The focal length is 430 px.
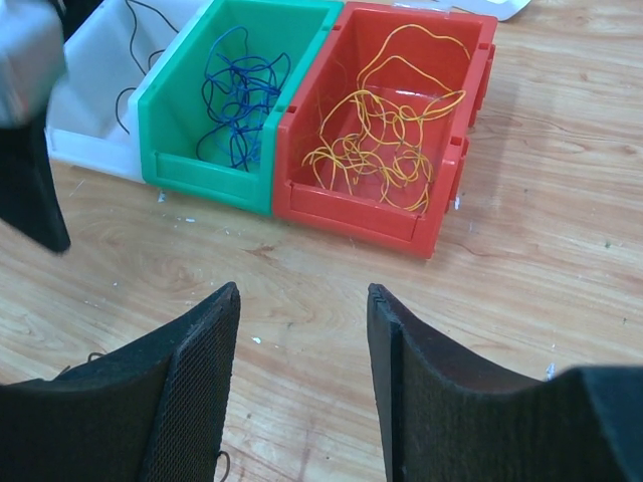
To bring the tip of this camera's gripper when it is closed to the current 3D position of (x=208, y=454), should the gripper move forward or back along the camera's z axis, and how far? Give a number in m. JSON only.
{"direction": "back", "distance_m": 0.043}

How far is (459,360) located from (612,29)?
44.9 cm

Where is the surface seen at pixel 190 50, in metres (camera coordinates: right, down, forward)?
(-0.108, -0.158, 0.355)

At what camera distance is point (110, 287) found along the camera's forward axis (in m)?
0.350

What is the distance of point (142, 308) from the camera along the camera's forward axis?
1.100 ft

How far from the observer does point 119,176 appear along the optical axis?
0.371 m

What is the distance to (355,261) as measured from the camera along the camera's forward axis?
12.76 inches

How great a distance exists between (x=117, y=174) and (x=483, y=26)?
0.315 meters

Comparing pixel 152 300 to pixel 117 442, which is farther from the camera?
pixel 152 300

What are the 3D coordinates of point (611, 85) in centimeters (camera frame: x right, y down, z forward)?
(24.6, -13.2, 36.2)

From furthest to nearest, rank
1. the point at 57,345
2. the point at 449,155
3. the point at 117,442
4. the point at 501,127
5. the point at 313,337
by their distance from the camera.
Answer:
the point at 501,127 → the point at 57,345 → the point at 313,337 → the point at 449,155 → the point at 117,442

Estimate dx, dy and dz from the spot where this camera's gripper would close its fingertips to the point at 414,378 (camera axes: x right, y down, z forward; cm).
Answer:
(2.2, 0.5, -7.4)

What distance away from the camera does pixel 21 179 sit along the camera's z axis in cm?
23.6

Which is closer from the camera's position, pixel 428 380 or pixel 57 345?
pixel 428 380

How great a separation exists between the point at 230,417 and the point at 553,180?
0.291 metres

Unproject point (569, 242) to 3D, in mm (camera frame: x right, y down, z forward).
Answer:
(175, 1, 303)

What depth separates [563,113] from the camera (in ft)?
1.170

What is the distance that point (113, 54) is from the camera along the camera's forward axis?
1.381 ft

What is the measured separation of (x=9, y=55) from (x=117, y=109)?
0.338 m

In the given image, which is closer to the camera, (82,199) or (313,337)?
(313,337)

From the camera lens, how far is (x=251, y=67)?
39.2 cm

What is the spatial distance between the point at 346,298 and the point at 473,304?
0.088m

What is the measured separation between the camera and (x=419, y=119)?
372mm

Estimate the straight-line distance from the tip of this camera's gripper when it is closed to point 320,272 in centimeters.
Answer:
17.5

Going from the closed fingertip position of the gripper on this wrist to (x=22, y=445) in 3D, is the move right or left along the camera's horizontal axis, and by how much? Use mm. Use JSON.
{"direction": "left", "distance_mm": 25}

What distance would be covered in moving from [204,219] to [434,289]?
19.7 cm

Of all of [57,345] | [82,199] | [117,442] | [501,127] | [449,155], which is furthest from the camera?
[82,199]
